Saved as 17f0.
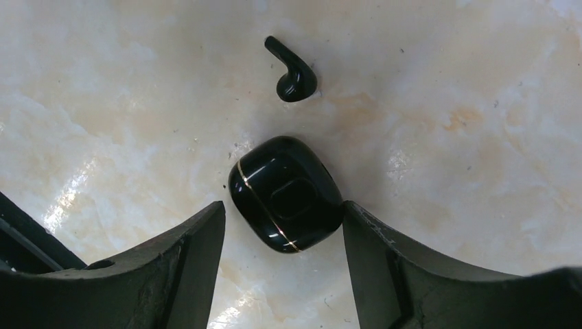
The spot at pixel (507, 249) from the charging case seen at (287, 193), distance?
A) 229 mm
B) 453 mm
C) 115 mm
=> C
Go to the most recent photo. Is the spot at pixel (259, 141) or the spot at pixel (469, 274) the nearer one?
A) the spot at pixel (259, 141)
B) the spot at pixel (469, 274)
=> B
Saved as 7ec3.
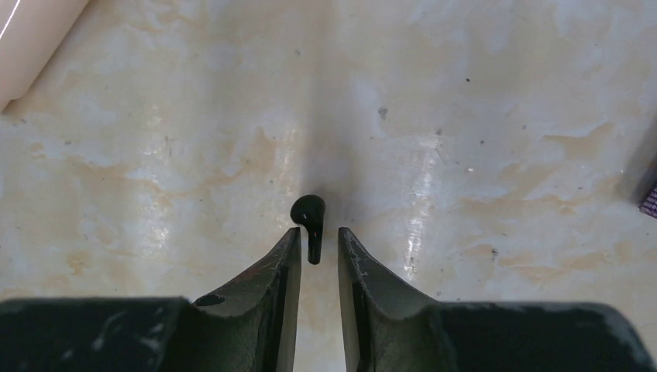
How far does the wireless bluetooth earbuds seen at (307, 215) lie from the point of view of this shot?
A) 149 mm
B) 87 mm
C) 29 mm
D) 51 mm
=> A
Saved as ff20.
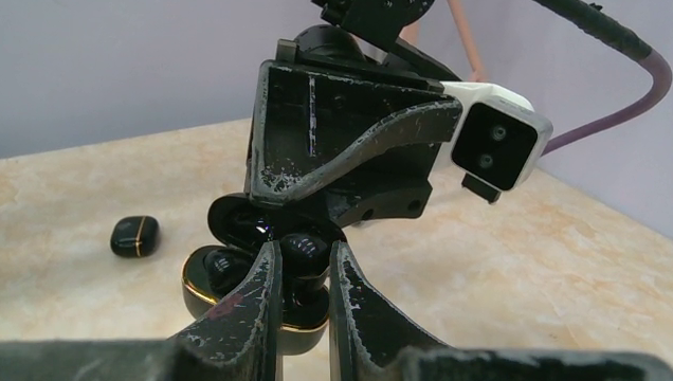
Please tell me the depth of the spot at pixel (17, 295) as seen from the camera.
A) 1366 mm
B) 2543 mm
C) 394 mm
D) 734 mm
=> C
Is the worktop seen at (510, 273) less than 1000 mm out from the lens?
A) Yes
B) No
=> A
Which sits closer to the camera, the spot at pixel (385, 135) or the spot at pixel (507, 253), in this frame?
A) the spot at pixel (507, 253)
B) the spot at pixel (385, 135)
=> B
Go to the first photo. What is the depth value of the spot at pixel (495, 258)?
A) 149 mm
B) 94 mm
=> A
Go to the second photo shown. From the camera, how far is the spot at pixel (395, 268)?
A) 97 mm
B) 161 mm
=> B
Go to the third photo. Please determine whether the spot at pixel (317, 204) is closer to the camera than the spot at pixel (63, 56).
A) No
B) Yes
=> B
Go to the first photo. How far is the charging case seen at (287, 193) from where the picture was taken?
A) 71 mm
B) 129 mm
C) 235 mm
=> B
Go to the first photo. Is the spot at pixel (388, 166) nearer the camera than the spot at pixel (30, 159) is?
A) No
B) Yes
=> B
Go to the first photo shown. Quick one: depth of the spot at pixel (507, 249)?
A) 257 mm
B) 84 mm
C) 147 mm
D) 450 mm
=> C
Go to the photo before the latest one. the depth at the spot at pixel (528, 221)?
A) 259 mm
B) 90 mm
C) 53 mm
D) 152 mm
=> D
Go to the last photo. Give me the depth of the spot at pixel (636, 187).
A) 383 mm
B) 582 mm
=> B
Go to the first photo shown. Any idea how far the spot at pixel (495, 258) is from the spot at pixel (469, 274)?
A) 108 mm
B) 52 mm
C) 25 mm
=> A
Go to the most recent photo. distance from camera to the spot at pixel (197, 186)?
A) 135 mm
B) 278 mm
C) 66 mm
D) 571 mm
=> D
